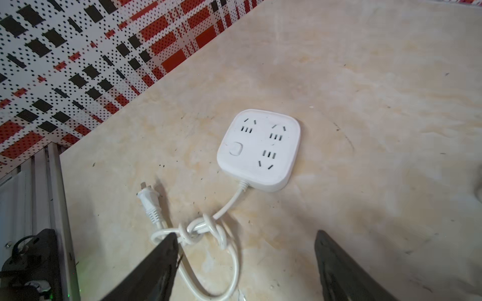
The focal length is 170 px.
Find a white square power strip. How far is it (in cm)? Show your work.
Pixel: (258, 148)
Endpoints: (247, 182), (270, 111)
Size in the image = sqrt((270 - 247)^2 + (182 - 111)^2) = 75 px
True size ≈ 9.8 cm
Distance = focal length * true size / size in the image = 170 * 9.8 / 75 = 22.2 cm
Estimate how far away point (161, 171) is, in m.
0.270
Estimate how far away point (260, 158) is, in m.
0.208
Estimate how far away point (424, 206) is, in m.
0.172
